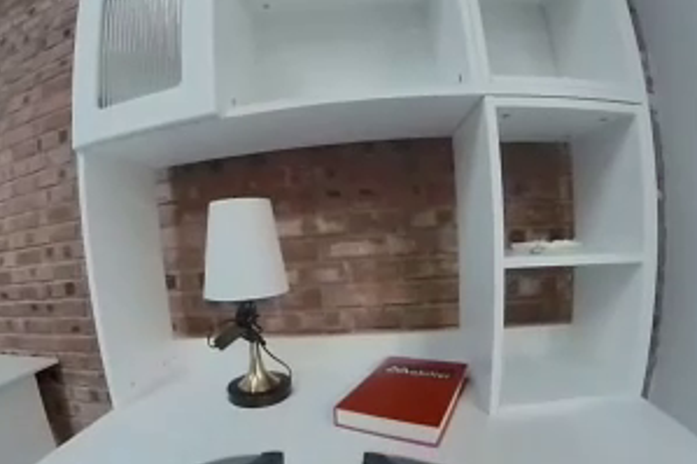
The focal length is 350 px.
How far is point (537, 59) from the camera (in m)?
0.655
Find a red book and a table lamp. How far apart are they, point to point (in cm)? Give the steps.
Red book: at (404, 397), depth ≈ 57.0 cm
Table lamp: at (245, 280), depth ≈ 58.8 cm
Gap in the image plane ≈ 33.2 cm
Depth gap = 58.8 − 57.0 = 1.8 cm
Straight-line distance = √(gap in the image plane² + depth gap²) = √(33.2² + 1.8²) = 33.2 cm
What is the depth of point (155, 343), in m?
0.786
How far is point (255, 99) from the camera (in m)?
0.682
